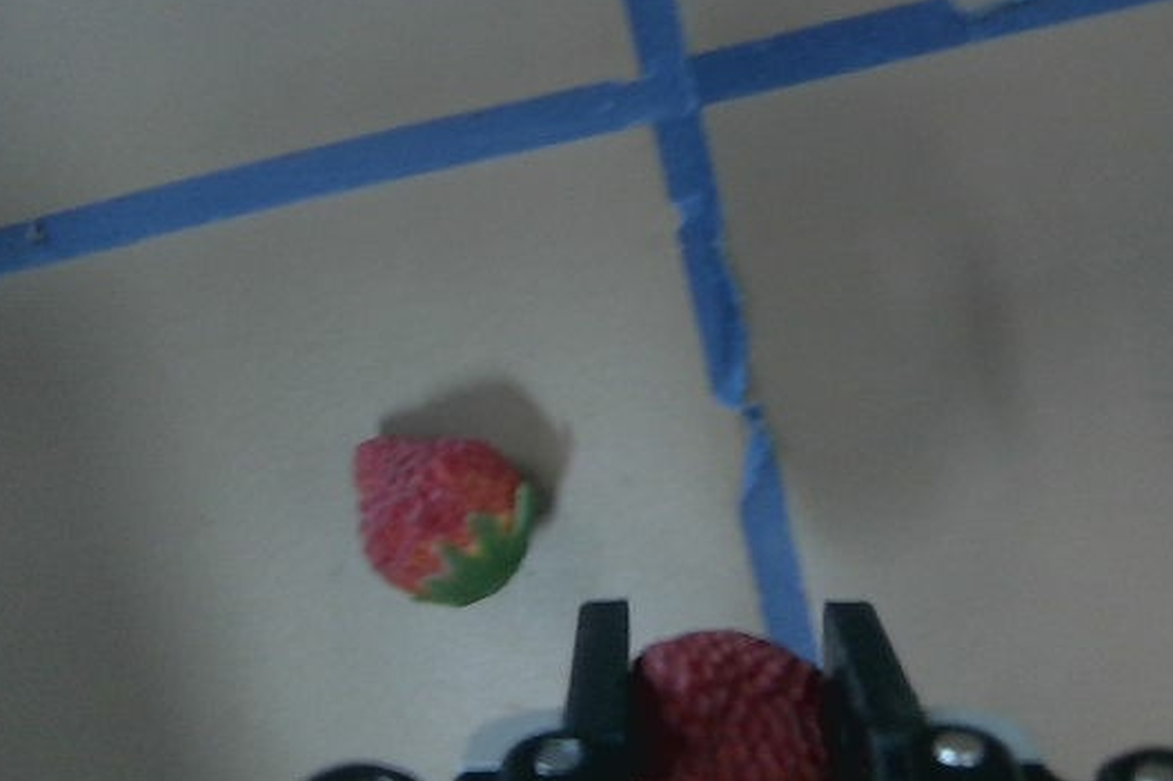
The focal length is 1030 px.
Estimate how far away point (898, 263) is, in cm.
19.5
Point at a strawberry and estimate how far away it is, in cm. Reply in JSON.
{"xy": [446, 503], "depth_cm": 18.5}
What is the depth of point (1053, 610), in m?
0.199
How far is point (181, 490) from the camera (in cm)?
22.1
